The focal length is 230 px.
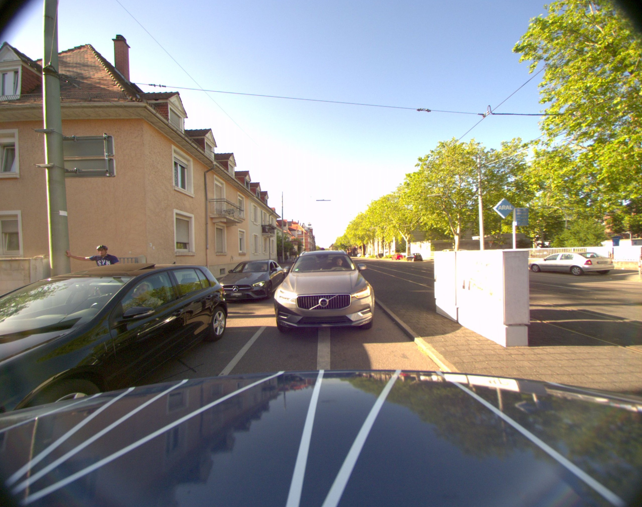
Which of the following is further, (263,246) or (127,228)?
(263,246)

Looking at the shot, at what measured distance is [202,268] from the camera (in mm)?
13524

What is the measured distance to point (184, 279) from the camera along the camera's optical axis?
147 inches

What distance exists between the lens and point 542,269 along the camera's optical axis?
1578 cm

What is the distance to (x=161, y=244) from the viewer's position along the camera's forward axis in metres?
10.2

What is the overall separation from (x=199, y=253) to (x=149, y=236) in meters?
3.82

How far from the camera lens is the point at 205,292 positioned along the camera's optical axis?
4083mm

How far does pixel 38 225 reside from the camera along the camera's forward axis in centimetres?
930

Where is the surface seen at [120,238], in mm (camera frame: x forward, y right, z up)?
(9287, -8135, 623)

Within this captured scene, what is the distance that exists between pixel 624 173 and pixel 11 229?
3085 cm

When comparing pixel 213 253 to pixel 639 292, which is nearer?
pixel 639 292

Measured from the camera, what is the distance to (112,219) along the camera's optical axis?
9285 mm

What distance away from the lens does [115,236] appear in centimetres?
928

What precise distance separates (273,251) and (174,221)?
21856mm

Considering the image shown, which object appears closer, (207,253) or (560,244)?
(207,253)

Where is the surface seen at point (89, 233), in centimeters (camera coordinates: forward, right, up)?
(930, -939, 82)

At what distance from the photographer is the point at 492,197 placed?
25.4m

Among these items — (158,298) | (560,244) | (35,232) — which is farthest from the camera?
(560,244)

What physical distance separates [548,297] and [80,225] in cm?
1718

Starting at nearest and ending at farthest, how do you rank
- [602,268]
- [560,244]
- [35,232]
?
[35,232]
[602,268]
[560,244]

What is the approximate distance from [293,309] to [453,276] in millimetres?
3152

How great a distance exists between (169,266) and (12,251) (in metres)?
6.21

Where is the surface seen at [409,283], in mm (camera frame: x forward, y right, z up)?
(11205, 4390, -1500)
